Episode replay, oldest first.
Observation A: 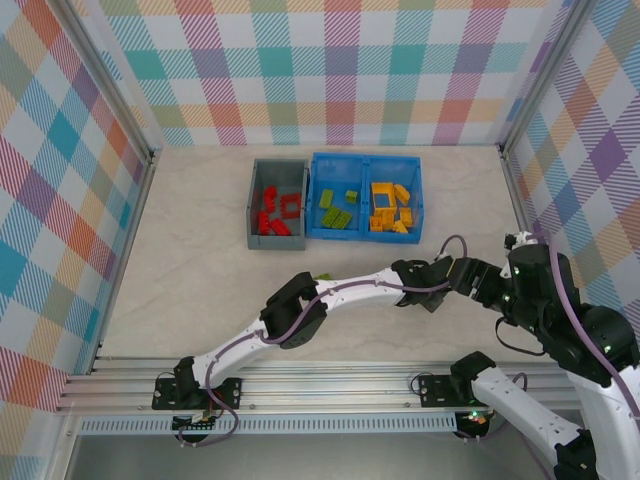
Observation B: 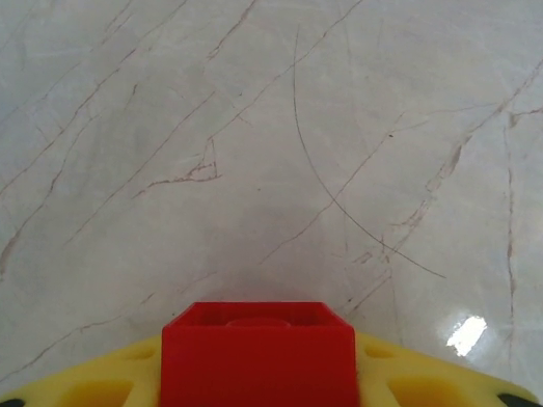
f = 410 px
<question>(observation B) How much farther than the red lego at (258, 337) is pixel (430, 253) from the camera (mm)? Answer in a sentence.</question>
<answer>The gap is 35 mm.</answer>
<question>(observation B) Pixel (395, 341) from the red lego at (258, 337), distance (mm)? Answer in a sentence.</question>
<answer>It's about 46 mm.</answer>
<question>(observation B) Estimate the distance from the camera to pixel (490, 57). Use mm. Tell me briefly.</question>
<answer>Looks like 105 mm.</answer>
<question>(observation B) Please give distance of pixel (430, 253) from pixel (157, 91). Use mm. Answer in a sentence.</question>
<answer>It's about 78 mm.</answer>
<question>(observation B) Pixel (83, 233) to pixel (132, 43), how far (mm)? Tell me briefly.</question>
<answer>About 50 mm, straight-line.</answer>
